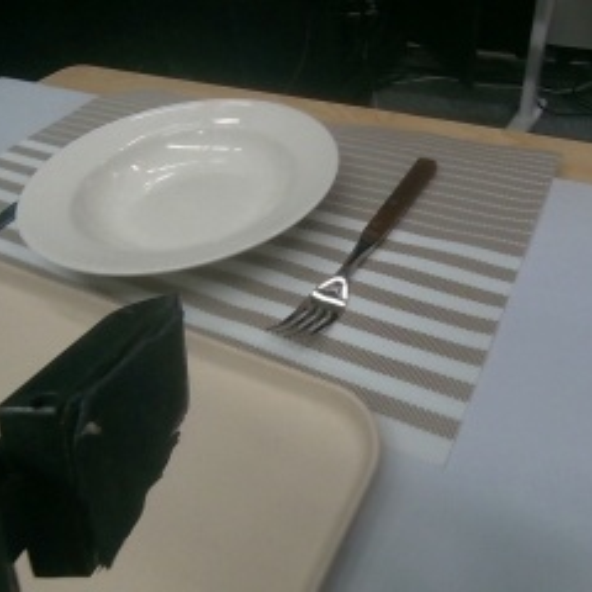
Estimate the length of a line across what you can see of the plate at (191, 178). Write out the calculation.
Actual span ~ 20.7 cm
Edge pixels: (20, 232), (333, 142)
Span in pixels = sqrt((333 - 20)**2 + (232 - 142)**2) = 326 px
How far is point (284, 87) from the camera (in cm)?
158.3
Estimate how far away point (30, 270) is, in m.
0.352
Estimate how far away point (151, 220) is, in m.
0.370
